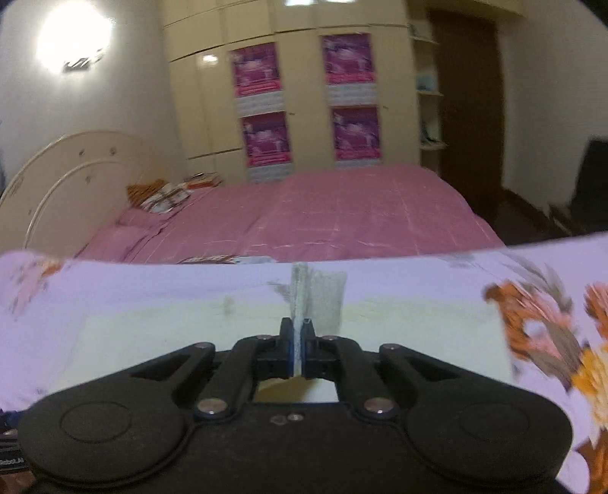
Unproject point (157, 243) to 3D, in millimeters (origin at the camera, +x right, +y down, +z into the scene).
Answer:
(-680, -93, 1235)

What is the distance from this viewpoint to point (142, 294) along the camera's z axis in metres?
0.349

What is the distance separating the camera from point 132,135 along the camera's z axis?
5.148ft

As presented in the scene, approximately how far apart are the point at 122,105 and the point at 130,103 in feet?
0.320

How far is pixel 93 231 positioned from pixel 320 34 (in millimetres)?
2168

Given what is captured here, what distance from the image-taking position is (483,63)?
2013 mm

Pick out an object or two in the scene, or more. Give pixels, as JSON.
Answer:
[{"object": "ribbed cuff", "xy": [315, 292]}]

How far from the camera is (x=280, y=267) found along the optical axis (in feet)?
1.194

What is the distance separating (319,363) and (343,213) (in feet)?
3.600

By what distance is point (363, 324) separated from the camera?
25.6cm

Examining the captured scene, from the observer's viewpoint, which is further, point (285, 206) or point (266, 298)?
point (285, 206)

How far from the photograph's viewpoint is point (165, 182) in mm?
1844

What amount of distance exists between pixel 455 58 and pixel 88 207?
11.289 feet

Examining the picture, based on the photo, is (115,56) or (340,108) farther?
(340,108)

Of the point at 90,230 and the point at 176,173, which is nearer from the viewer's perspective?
the point at 90,230

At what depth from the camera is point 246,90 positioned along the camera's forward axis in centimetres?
203.1

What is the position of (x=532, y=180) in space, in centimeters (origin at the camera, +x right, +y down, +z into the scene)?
(249.2, -88.0, 218.3)

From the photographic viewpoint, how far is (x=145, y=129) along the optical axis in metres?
1.760
